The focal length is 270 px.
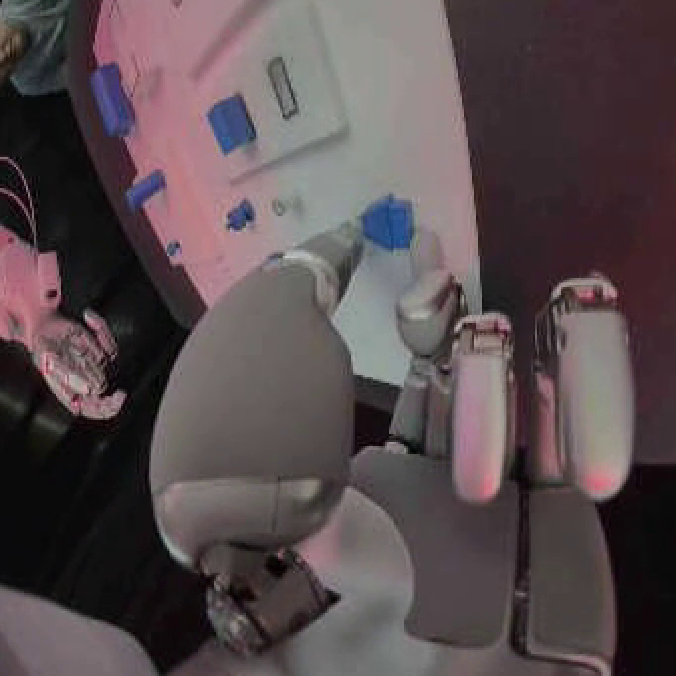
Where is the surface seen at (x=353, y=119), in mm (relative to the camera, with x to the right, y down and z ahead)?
(5, -81, 109)

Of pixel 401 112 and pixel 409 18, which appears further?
pixel 401 112

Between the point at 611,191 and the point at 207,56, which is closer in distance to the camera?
the point at 611,191

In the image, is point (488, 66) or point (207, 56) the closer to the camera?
point (488, 66)

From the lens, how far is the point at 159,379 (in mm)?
1167

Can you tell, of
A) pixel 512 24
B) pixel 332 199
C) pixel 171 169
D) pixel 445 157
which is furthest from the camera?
pixel 171 169

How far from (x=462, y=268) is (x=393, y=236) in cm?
4.0

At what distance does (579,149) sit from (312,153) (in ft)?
0.432

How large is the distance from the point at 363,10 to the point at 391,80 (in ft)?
0.089

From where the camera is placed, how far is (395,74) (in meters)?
0.086

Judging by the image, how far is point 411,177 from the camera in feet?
0.372

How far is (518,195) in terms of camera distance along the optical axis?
0.092 meters

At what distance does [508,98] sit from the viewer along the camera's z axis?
7.1 centimetres

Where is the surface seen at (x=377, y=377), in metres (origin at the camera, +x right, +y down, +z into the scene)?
(0.036, 0.029, 0.245)

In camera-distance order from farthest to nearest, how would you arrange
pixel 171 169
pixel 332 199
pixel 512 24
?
pixel 171 169 → pixel 332 199 → pixel 512 24

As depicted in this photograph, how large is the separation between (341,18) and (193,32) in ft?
0.347

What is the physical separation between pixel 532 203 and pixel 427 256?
0.053 metres

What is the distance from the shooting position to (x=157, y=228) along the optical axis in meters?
0.314

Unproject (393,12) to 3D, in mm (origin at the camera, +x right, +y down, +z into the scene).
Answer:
(18, -100, 71)

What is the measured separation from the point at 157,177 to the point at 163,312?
1.167 meters

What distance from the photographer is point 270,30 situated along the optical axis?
91 millimetres

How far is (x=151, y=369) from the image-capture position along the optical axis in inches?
47.18

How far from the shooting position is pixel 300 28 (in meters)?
0.085
